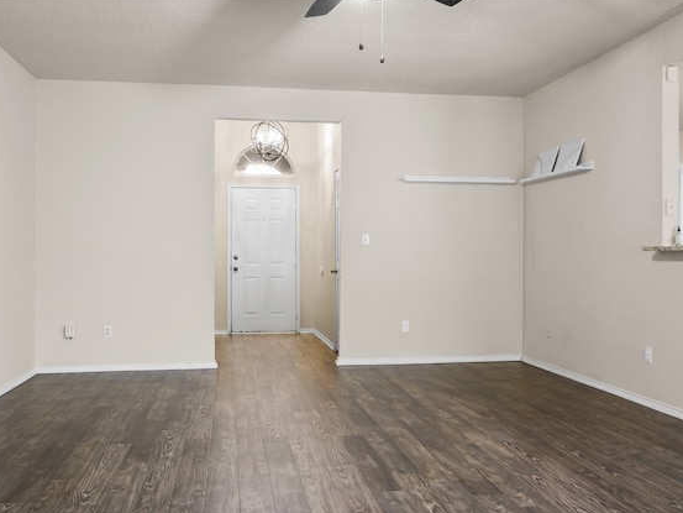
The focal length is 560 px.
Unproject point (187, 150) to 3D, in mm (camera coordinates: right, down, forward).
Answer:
(-1501, -1031, 5354)

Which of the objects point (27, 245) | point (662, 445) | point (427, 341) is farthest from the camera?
point (427, 341)

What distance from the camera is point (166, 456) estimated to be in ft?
9.68

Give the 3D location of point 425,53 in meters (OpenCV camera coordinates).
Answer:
(0.68, -1.66, 4.60)

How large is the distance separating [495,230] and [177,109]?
3458mm

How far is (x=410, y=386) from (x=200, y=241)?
2.40 meters

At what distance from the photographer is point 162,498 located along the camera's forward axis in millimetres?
2433

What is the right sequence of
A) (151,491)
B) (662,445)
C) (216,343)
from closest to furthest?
(151,491) → (662,445) → (216,343)

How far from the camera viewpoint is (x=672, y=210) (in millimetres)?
4063

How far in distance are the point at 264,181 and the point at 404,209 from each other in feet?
9.29

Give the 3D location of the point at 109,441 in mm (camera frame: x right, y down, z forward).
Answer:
(-1351, 1077, 3185)

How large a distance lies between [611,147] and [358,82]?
229cm

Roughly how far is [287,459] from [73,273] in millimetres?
3255

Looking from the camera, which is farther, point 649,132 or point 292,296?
point 292,296

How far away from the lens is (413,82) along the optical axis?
17.6 ft

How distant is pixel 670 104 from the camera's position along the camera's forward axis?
4.06 meters

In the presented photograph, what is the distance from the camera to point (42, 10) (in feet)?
12.0

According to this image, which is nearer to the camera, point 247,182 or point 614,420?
point 614,420

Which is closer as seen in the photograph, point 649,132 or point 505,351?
point 649,132

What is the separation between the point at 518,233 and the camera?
5.95 metres

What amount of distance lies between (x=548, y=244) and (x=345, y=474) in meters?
3.55

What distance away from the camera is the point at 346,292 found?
18.5ft

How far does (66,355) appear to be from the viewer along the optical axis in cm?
512
